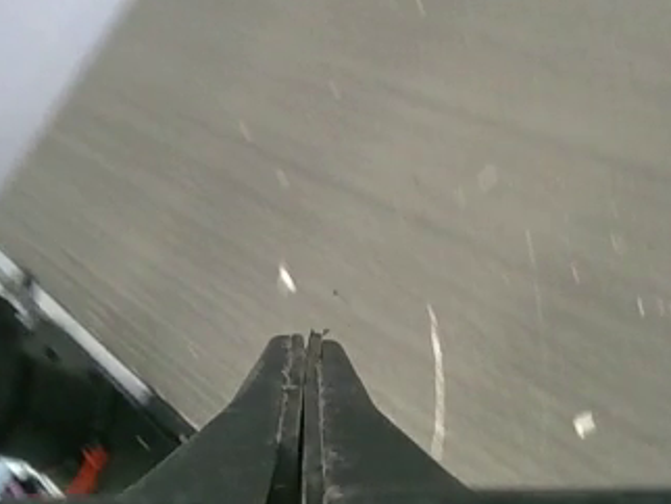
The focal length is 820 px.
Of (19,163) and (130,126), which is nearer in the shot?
(130,126)

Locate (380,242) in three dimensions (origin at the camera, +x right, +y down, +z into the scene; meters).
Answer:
(0.024, -0.005, 0.450)

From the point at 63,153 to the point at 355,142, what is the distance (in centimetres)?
27.9

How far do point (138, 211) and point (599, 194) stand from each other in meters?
0.316

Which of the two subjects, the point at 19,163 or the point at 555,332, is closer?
the point at 555,332

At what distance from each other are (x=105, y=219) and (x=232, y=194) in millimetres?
116

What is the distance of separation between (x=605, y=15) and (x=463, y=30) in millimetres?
82

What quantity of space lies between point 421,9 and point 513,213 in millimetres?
160

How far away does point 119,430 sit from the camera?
480 mm

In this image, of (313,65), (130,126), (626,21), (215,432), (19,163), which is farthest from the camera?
(19,163)

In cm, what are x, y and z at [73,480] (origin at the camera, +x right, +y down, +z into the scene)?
(-15.1, 13.2, 46.8)

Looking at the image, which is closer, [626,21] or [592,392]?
[592,392]

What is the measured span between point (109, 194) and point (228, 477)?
0.536m

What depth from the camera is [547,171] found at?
0.412m

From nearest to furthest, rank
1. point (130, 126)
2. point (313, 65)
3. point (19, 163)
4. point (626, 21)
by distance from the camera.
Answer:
point (626, 21)
point (313, 65)
point (130, 126)
point (19, 163)

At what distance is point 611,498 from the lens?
3.4 cm

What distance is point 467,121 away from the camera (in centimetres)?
45.0

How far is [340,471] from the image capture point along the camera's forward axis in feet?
0.279

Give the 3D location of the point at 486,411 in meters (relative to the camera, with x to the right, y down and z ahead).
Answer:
(0.069, 0.074, 0.379)

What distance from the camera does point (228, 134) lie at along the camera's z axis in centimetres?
55.1

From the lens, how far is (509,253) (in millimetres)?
406

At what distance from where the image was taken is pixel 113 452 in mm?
473

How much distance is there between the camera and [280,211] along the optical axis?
49.7cm
